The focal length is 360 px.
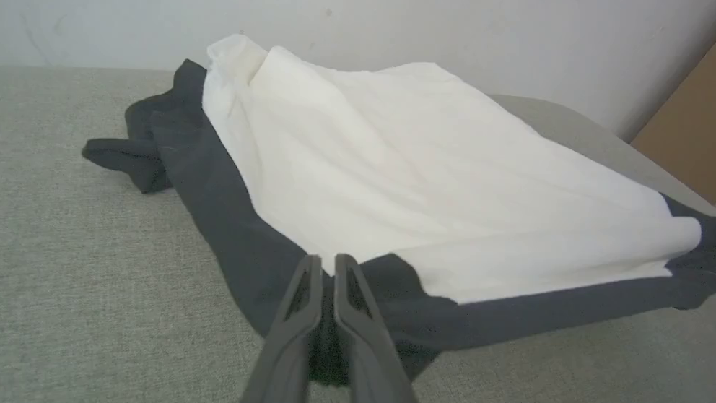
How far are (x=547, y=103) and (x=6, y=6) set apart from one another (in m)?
0.73

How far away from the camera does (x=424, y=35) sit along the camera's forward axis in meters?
0.59

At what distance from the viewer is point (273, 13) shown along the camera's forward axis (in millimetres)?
497

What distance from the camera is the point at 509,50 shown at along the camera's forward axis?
0.66 metres

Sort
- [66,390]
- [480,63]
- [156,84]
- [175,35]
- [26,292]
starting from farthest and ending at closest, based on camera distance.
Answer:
[480,63] > [175,35] > [156,84] > [26,292] > [66,390]

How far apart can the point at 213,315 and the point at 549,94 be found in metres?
0.80

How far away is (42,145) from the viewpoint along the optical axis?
0.788 feet

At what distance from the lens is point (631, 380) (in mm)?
219

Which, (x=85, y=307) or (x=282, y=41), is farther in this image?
(x=282, y=41)

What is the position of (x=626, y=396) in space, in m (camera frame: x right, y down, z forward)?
(0.161, 0.117, 0.211)

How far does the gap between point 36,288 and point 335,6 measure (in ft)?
1.62

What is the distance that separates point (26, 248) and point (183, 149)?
10.1 cm

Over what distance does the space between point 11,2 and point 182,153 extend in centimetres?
40.5

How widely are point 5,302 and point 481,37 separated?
685mm

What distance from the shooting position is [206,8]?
0.47 metres

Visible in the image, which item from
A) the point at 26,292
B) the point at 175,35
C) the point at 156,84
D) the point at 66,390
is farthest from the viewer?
the point at 175,35

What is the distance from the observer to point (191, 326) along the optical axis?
0.550 ft

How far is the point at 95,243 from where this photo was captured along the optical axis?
187 millimetres

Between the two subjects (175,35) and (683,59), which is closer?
(175,35)

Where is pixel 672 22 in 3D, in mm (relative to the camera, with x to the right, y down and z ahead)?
(629, -359, 720)

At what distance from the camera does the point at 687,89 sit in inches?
33.17

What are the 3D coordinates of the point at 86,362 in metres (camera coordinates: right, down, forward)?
(-0.121, 0.072, 0.147)

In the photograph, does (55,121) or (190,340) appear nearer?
(190,340)
